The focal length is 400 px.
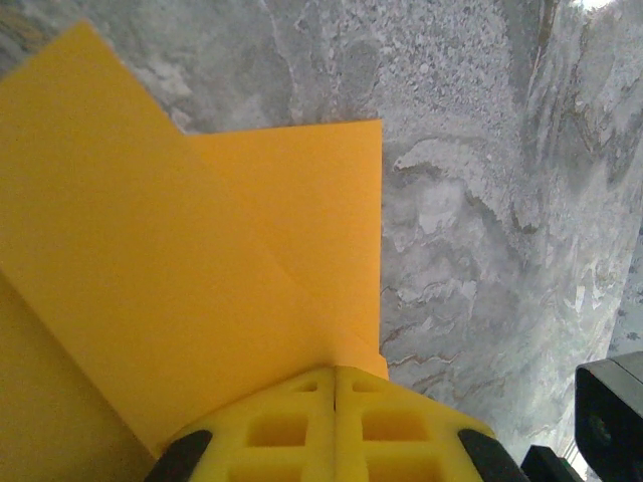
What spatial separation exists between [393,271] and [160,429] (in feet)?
0.214

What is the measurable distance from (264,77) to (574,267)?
259 mm

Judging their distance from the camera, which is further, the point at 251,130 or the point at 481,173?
the point at 481,173

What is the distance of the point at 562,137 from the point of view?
17.8 centimetres

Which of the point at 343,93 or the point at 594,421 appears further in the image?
the point at 594,421

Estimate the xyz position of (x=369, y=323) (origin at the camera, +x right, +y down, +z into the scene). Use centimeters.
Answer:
(1.1, 2.1, 9.9)

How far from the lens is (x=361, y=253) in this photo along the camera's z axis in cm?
9.0

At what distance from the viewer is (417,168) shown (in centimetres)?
10.2

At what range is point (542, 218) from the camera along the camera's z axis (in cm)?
18.4

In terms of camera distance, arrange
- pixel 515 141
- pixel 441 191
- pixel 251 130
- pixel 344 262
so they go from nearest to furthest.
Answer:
pixel 251 130 → pixel 344 262 → pixel 441 191 → pixel 515 141

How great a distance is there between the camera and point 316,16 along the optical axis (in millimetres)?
69

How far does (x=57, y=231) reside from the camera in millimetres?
48

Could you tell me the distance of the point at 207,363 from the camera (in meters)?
0.065

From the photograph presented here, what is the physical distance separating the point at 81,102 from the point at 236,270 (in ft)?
0.106

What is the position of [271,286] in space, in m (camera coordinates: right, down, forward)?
(-0.010, 0.008, 0.072)

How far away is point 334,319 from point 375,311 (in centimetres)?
1.7

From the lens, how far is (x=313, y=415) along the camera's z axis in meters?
0.068

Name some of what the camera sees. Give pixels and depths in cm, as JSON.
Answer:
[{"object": "paper", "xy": [202, 242], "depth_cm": 6.1}]
